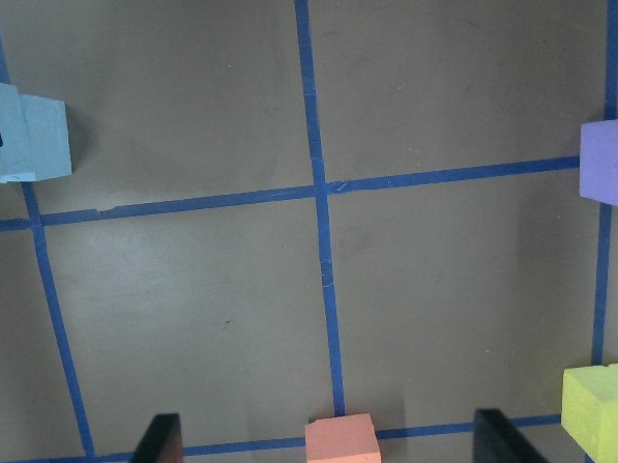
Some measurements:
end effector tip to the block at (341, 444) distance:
27.4cm
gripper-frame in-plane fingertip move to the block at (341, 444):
3.2cm right and 13.6cm down
